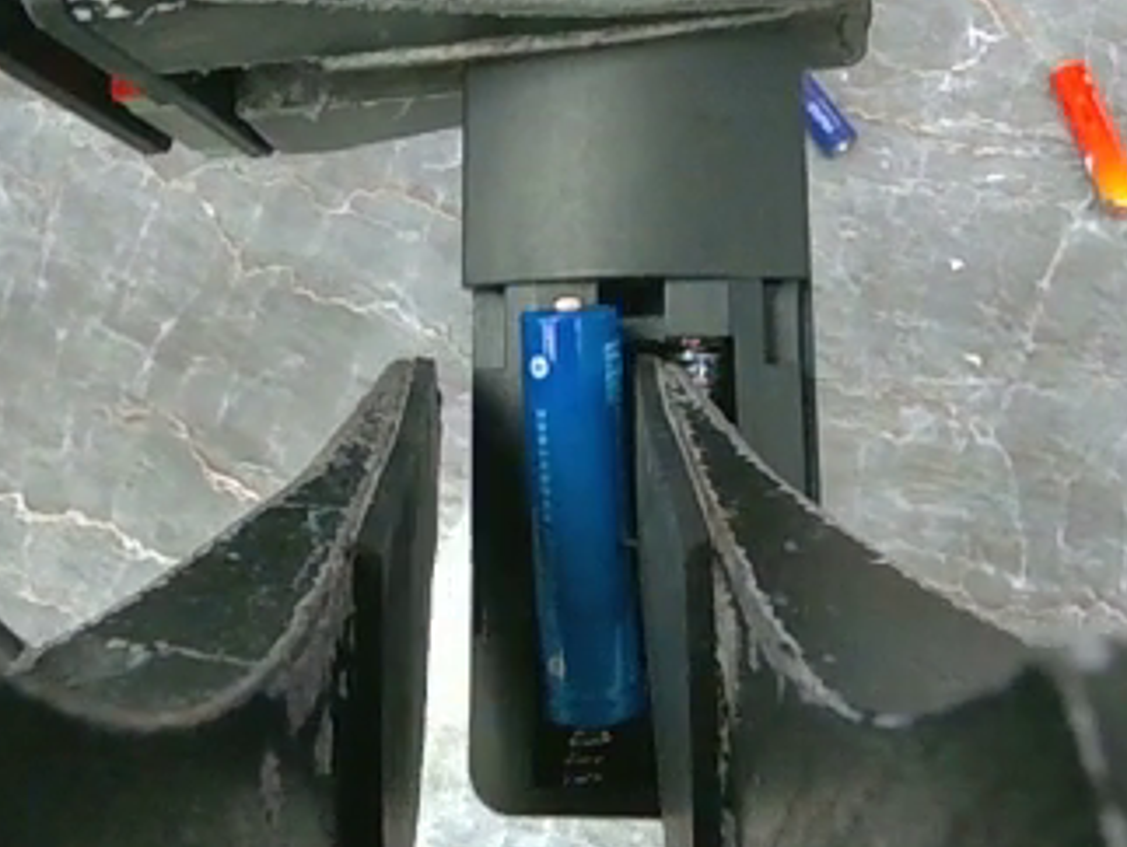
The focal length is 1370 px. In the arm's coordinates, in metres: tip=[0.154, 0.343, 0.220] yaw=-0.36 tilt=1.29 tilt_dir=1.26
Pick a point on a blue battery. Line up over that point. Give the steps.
Blue battery: at (572, 348)
Where the gripper would land: (533, 397)
Offset right in the image ≈ 0.006 m
Offset up in the image ≈ 0.002 m
Image right, in the arm's axes = (cos(yaw), sin(yaw)) = (cos(-0.36), sin(-0.36)) = (0.936, -0.352)
Image up, in the arm's axes = (-sin(yaw), cos(yaw)) = (0.352, 0.936)
Move = offset right * image right + offset up * image up = 0.006 * (0.936, -0.352) + 0.002 * (0.352, 0.936) = (0.006, 0.000) m
New position = tip + move = (0.154, 0.343) + (0.006, 0.000) = (0.160, 0.343) m
Length of the move = sqrt(0.006^2 + 0.000^2) = 0.006 m
Lined up already (within 0.02 m)? 0.006 < 0.02, so yes
